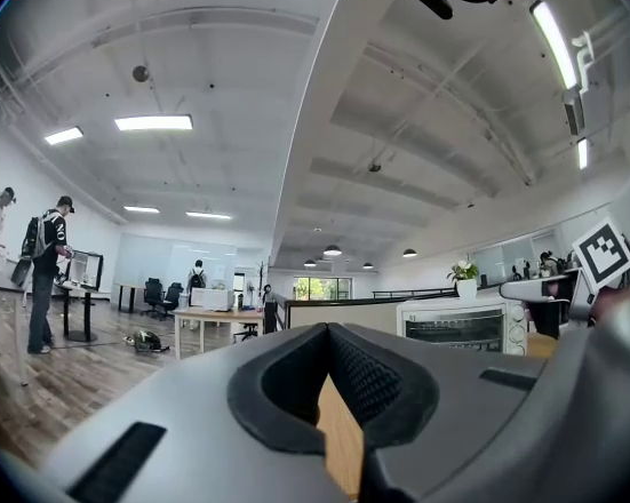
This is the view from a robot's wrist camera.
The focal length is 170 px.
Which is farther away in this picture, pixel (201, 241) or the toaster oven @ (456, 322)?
pixel (201, 241)
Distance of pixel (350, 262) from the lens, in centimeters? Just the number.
631.6
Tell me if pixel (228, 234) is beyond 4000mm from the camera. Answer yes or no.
Yes.
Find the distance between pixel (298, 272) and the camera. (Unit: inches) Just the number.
235.2
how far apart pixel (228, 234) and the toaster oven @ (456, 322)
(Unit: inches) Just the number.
227.8
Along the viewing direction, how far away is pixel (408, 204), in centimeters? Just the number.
499.6
